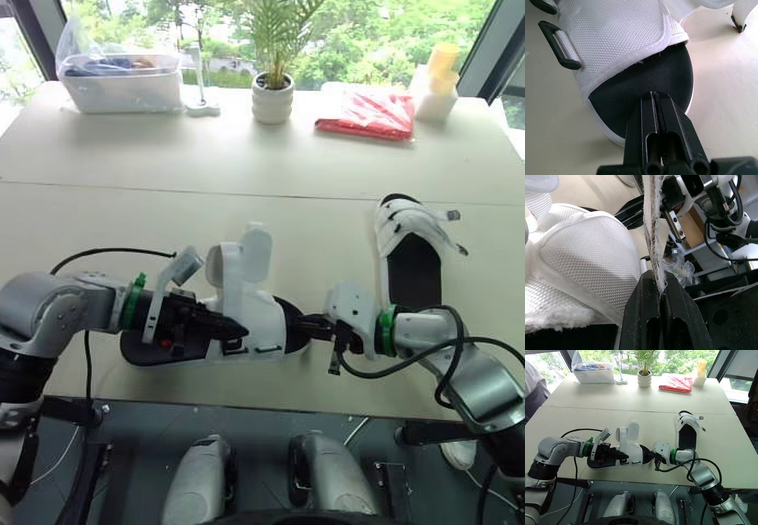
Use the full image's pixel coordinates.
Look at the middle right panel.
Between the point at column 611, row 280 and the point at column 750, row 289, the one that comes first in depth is the point at column 611, row 280.
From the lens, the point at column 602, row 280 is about 0.080 meters away.
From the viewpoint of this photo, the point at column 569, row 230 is 0.086 meters away.
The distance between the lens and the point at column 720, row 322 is 0.250 meters.
